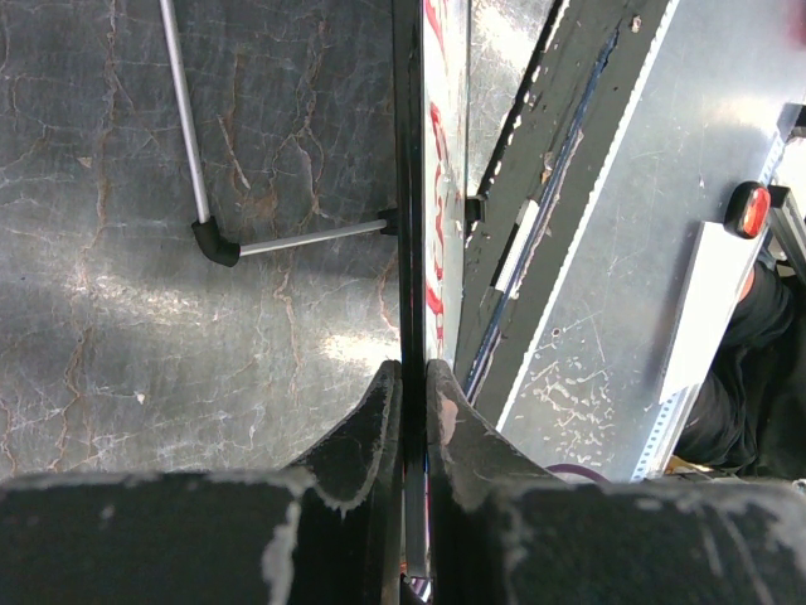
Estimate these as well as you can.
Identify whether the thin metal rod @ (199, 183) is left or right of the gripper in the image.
left
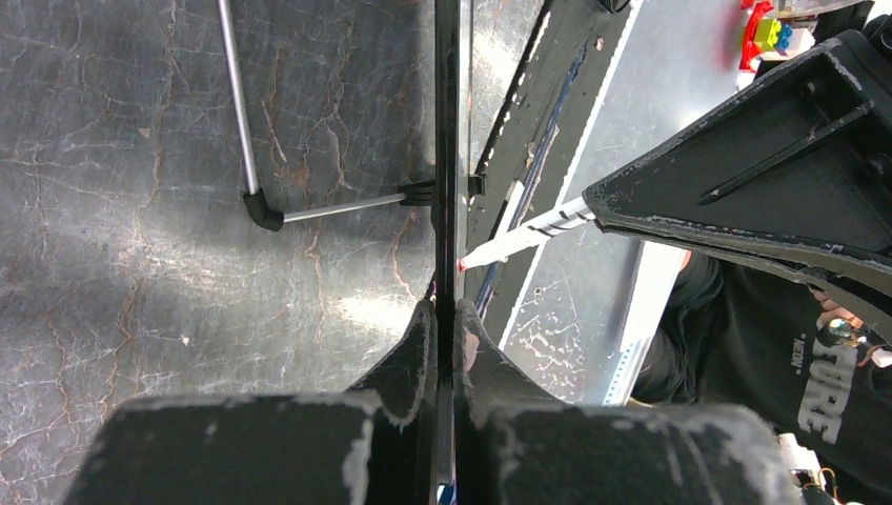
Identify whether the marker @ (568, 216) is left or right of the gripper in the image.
right
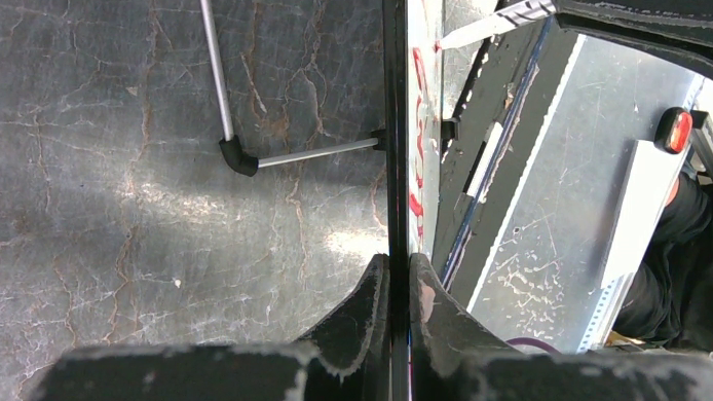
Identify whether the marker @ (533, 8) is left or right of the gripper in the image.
right
